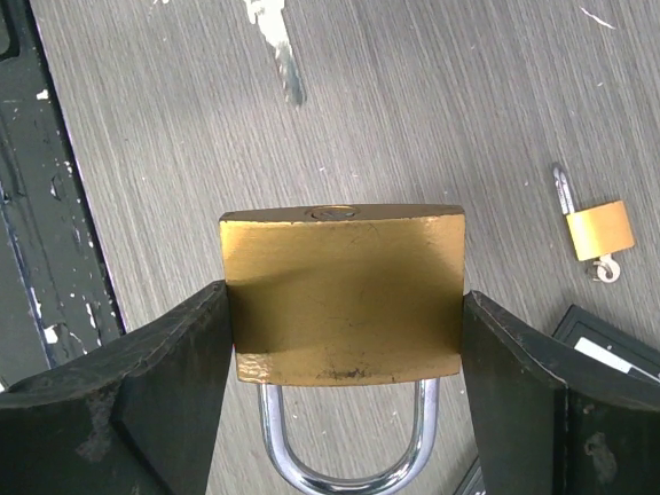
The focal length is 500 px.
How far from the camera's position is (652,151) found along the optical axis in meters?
0.307

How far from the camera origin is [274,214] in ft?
0.455

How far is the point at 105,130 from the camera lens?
0.367 m

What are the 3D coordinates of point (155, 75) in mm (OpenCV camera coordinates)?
(-124, -123, 358)

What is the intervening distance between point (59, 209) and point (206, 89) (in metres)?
0.143

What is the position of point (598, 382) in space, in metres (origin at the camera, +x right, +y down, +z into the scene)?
(0.043, 0.022, 0.077)

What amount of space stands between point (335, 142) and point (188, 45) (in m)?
0.125

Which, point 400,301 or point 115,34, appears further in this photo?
point 115,34

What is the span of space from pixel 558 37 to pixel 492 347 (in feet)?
0.915

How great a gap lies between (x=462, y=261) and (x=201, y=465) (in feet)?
0.271

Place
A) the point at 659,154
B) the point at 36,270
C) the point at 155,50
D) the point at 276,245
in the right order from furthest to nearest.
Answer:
1. the point at 36,270
2. the point at 155,50
3. the point at 659,154
4. the point at 276,245

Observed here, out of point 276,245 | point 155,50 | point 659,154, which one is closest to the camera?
point 276,245

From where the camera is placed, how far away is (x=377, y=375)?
142mm

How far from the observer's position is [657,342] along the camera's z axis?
315 millimetres

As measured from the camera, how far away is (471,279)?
1.088ft

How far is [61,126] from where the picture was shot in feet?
1.227

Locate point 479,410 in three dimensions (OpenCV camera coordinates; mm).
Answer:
(38, 42, 125)

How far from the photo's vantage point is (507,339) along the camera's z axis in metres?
0.104

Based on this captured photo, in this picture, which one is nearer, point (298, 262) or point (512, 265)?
point (298, 262)

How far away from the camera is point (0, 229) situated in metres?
0.383

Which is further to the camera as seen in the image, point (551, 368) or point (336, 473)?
point (336, 473)

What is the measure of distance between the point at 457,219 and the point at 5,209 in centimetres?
37.7

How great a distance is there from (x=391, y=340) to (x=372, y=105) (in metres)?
0.232
